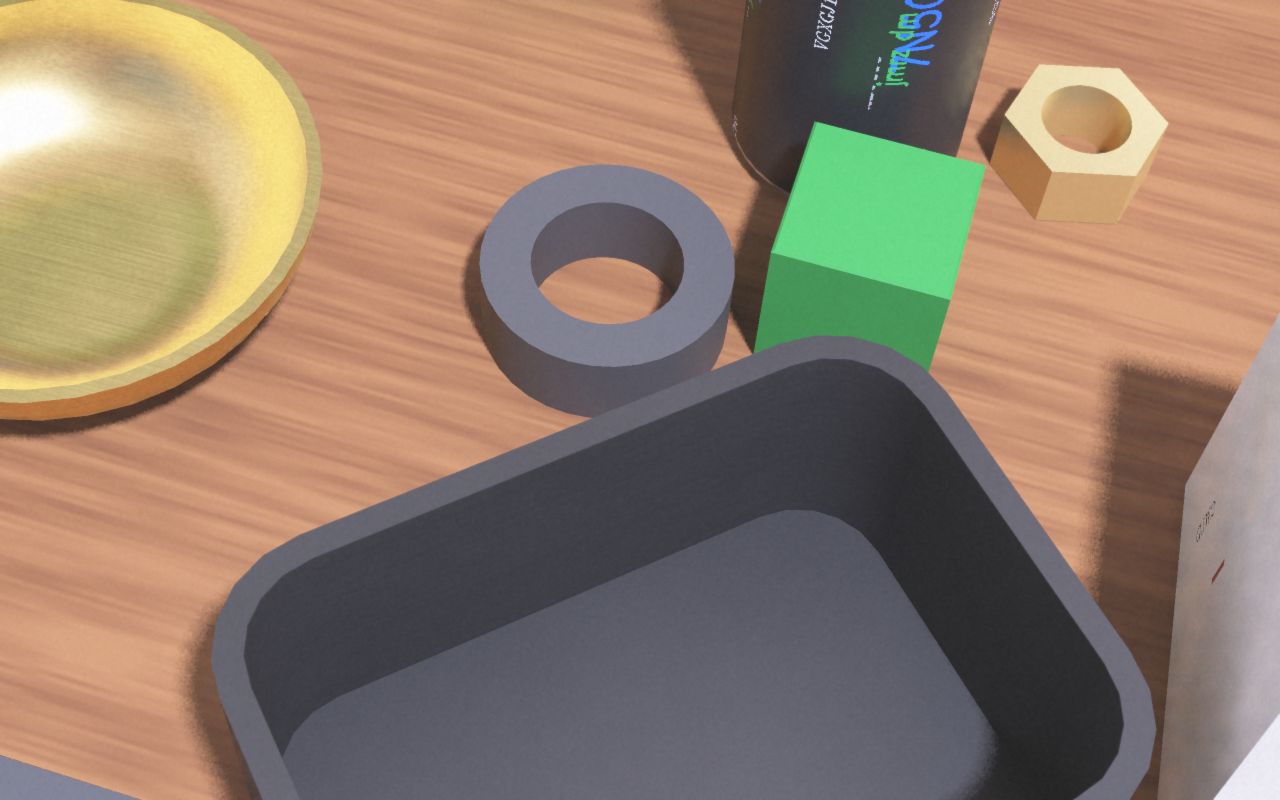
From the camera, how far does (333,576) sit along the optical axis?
1.070ft

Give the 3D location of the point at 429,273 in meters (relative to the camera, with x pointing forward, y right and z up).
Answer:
(0.422, -0.046, 0.028)

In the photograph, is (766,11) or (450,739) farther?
(766,11)

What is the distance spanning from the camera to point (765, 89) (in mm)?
416

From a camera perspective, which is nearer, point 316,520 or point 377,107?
point 316,520

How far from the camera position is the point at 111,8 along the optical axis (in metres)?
0.422

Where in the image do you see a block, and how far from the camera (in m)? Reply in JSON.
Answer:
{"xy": [869, 244], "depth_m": 0.386}

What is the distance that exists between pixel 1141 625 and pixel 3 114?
26.6cm

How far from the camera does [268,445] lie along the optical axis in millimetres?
396

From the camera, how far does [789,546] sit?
38.5 cm

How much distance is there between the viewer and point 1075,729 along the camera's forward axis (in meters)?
0.333

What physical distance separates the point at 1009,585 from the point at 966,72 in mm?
123

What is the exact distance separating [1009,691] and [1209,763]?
0.128ft

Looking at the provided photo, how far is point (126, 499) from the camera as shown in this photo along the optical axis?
0.387m

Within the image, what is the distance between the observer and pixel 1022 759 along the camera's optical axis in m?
0.358

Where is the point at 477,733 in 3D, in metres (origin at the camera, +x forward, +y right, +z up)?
(0.360, -0.030, -0.062)

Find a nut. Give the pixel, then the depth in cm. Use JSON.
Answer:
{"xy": [1089, 118], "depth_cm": 44.8}

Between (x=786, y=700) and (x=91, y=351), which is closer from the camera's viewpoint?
(x=786, y=700)

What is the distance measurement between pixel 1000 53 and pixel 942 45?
0.081 m
